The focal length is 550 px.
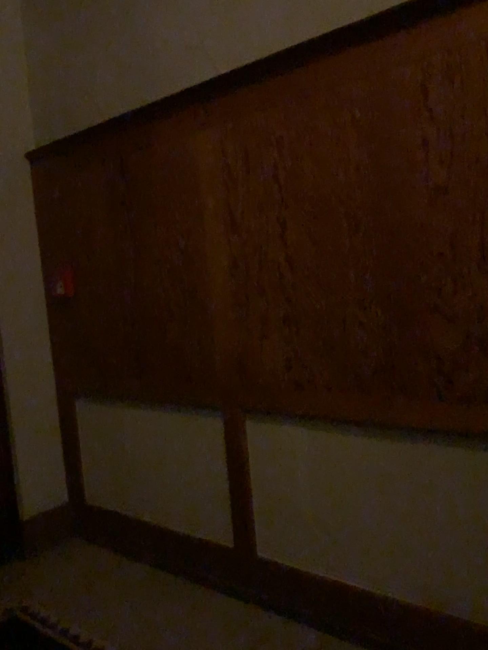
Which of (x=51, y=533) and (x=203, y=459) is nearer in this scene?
(x=203, y=459)

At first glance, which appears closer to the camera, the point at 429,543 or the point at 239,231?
the point at 429,543

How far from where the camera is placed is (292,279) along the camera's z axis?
6.97 feet

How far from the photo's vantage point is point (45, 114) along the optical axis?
3.05 metres

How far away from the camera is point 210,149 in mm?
2301

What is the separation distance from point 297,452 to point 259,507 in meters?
0.36

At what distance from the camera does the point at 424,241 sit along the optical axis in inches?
70.0

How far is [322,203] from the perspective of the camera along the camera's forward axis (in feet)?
6.55

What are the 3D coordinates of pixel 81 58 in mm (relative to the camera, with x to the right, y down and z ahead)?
(-831, -1335, 2805)

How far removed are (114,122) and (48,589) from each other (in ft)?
7.53

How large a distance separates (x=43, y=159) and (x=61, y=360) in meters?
1.14

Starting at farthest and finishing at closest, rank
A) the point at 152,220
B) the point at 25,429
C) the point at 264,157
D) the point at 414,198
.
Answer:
the point at 25,429 → the point at 152,220 → the point at 264,157 → the point at 414,198

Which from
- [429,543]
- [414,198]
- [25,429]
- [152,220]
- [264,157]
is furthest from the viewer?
[25,429]

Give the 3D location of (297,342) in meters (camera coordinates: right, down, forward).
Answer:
(0.21, 0.10, 2.15)

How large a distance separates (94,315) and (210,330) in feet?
2.81

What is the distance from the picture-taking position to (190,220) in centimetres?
242

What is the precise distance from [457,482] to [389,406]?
0.33 m

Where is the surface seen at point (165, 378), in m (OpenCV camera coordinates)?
(-0.38, 0.30, 2.66)

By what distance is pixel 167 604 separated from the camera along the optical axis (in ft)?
7.95

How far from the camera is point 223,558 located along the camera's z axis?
2.54 m

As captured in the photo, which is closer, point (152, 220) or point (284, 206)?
point (284, 206)

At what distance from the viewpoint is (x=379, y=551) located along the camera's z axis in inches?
80.7

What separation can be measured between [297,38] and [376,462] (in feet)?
5.19
